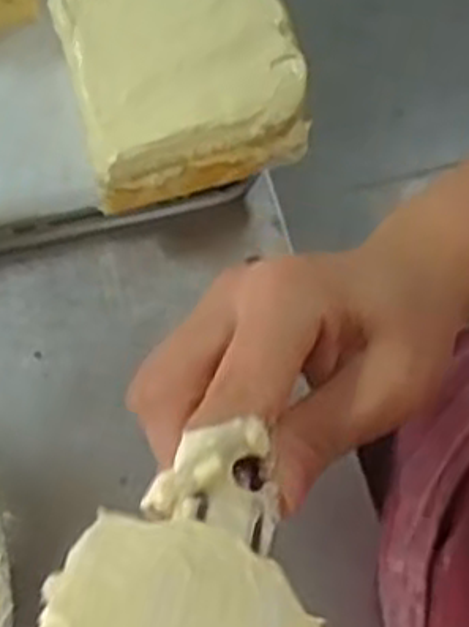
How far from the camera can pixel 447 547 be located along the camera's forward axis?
0.46m

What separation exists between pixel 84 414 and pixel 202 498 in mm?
340

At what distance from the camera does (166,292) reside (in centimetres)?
61.1

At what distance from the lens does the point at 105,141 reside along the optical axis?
0.53m

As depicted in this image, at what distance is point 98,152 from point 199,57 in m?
0.08

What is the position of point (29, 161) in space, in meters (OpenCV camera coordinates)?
(-0.120, -0.088, 0.587)

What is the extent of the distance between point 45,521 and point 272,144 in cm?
25.4

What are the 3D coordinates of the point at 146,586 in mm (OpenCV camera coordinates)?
(-18, 55, 215)

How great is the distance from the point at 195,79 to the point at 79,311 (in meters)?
0.15

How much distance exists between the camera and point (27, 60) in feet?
1.91

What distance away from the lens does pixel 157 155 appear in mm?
535

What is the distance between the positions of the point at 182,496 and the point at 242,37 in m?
0.35

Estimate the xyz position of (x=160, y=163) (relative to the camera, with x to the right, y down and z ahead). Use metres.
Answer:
(-0.039, -0.080, 0.539)

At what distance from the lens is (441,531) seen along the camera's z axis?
468mm

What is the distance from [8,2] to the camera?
1.868 feet

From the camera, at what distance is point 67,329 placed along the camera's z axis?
59.7 cm

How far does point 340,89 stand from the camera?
1559 millimetres

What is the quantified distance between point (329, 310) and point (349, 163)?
1.35 m
